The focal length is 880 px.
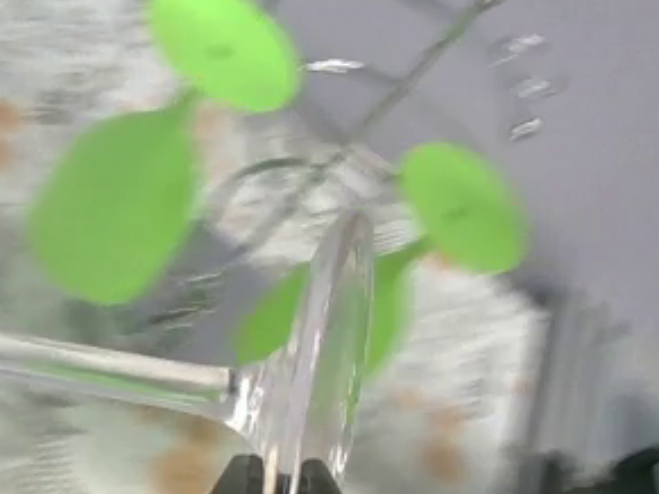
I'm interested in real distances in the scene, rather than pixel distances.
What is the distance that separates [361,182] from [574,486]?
32.5cm

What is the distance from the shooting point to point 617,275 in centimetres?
88.8

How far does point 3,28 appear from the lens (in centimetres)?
68.1

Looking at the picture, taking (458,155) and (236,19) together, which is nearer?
(236,19)

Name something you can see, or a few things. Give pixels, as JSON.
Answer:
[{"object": "clear wine glass", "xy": [66, 363]}, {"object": "rack", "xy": [408, 84]}]

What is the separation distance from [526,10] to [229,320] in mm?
362

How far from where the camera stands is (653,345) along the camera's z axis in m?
0.926

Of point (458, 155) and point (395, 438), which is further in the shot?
point (395, 438)

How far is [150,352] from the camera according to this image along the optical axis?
585 millimetres

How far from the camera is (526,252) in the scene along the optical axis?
0.900m

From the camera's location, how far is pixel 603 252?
2.872ft

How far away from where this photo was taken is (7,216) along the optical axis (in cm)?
58.6

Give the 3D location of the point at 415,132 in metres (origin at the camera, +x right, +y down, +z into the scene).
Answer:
(0.080, -0.105, 0.853)

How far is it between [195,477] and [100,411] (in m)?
0.074

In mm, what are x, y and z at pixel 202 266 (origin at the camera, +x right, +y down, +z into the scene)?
(-92, 15, 637)

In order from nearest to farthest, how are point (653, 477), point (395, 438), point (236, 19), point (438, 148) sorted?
point (236, 19) < point (438, 148) < point (653, 477) < point (395, 438)

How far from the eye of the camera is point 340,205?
78.6 centimetres

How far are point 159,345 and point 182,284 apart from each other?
0.049 m
